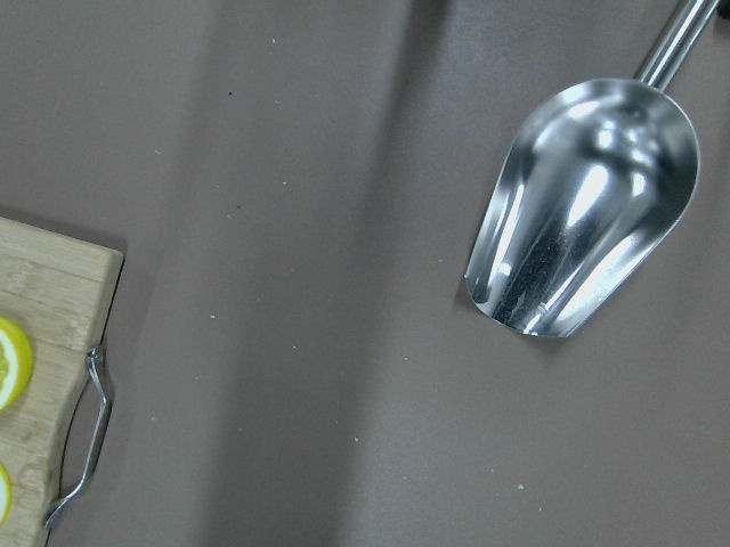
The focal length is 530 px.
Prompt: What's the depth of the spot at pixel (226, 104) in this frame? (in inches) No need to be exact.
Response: about 13 in

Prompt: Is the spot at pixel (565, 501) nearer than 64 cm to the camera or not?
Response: yes

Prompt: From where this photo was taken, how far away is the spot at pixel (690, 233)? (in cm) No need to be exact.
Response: about 32 cm

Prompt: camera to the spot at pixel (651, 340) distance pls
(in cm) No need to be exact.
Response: about 32 cm

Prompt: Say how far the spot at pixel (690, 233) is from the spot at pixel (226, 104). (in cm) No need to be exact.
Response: about 30 cm

